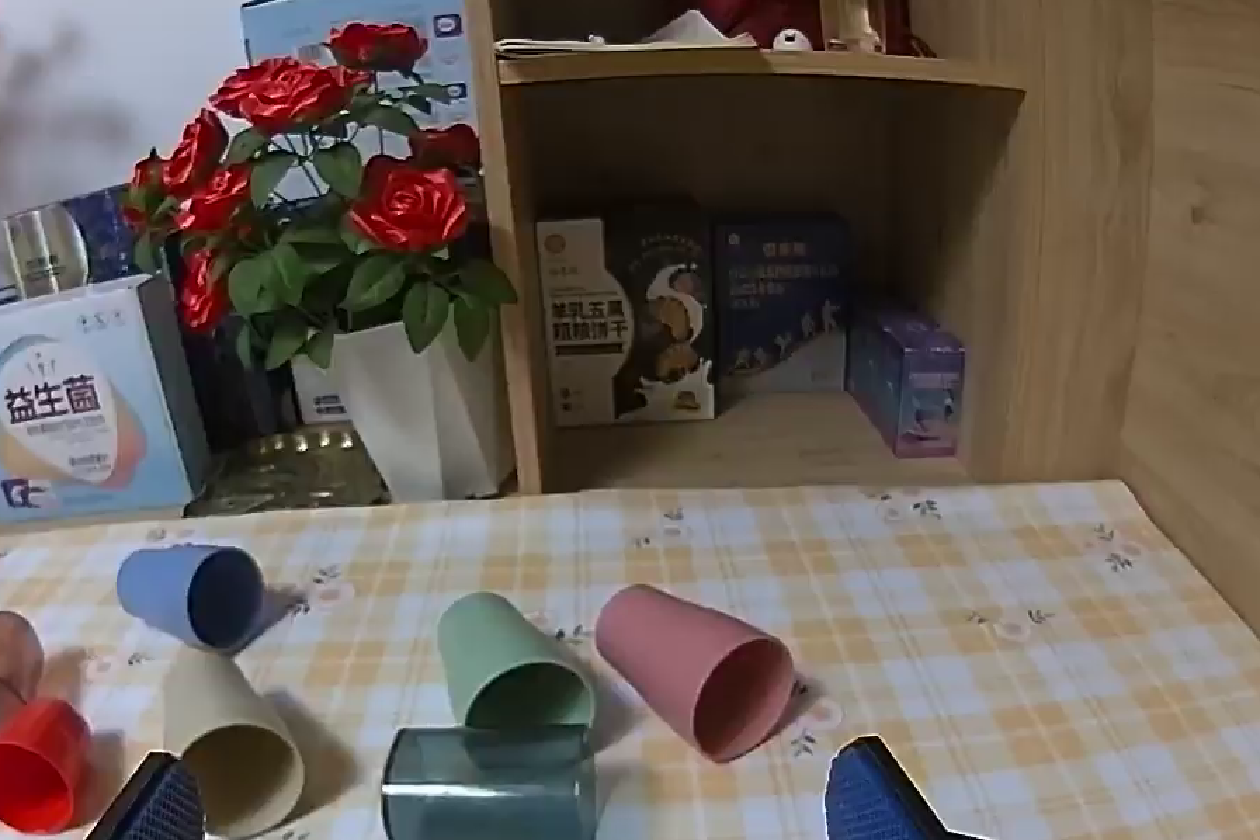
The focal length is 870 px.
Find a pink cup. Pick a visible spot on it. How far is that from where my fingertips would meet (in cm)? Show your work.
Where the fingertips would meet: at (514, 775), depth ≈ 12.9 cm
Pink cup: at (704, 672), depth ≈ 41.9 cm
Forward = object depth - fingertip depth = 41.9 - 12.9 = 29.0 cm
Right of the fingertips ≈ 9.6 cm
Down from the fingertips ≈ 3.0 cm
Total distance = √(forward² + right² + down²) = √(29.0² + 9.6² + 3.0²) = 30.7 cm
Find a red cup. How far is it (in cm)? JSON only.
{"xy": [25, 773], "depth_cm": 45.4}
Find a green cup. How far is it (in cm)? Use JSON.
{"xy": [486, 646], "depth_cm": 45.7}
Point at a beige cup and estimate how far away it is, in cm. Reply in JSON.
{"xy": [221, 717], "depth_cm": 41.4}
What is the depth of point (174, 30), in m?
0.876
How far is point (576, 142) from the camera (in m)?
0.894
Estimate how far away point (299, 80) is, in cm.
52.6
